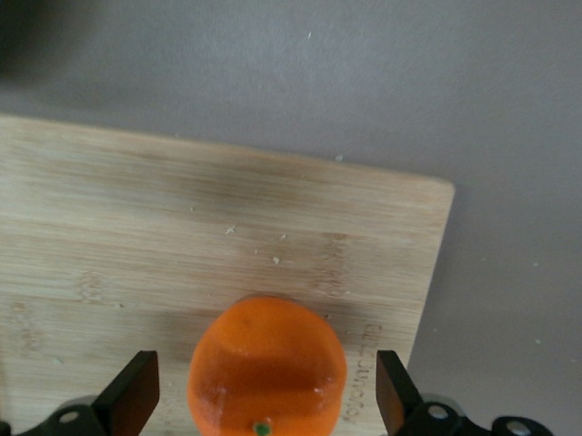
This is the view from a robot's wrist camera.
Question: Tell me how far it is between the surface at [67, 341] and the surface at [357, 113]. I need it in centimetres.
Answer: 19.5 cm

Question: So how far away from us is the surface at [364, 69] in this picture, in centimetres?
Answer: 18.4 cm

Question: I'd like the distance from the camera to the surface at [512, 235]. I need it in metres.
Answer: 0.212 m

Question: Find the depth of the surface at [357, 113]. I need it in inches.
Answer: 7.4 in

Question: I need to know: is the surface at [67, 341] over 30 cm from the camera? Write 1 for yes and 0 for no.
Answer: 0

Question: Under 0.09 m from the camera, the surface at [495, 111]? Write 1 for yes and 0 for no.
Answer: 0

